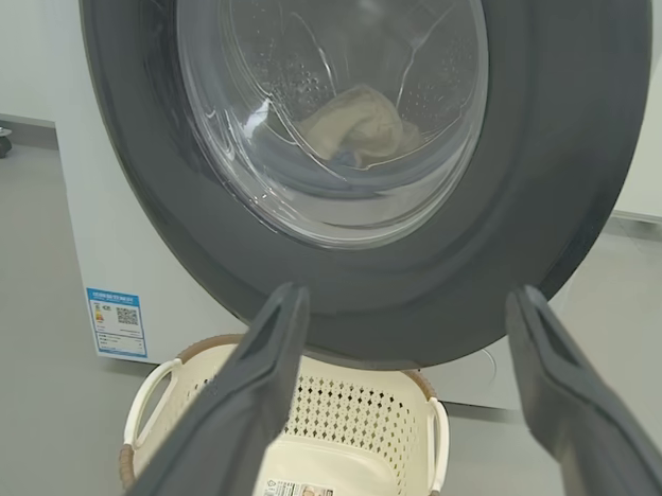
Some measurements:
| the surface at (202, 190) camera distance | 56 cm |
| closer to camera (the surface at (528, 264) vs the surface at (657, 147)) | the surface at (528, 264) |
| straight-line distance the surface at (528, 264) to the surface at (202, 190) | 36 cm |
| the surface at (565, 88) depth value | 28 cm |
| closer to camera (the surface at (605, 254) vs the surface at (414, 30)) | the surface at (414, 30) |
